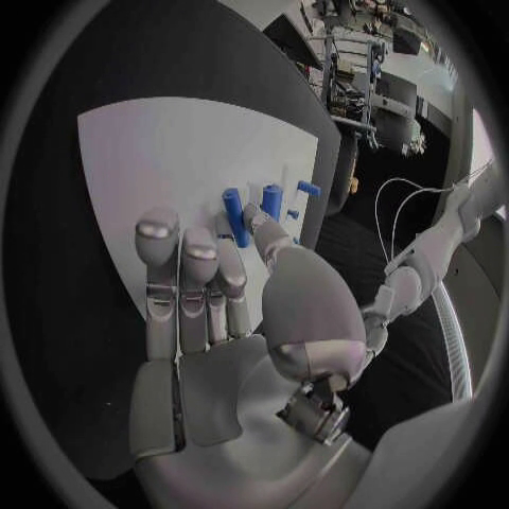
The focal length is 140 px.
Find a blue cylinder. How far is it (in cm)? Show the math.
Pixel: (230, 196)
Opposite edges: (229, 189), (243, 248)
Apparent size = √((243 − 229)² + (248 − 189)²) = 61 px
Physical size ≈ 5.6 cm
Distance = focal length × physical size / apparent size = 140 × 5.6 / 61 = 12.9 cm
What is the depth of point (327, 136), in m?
0.320
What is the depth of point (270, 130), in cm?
14.5
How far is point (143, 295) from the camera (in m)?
0.101
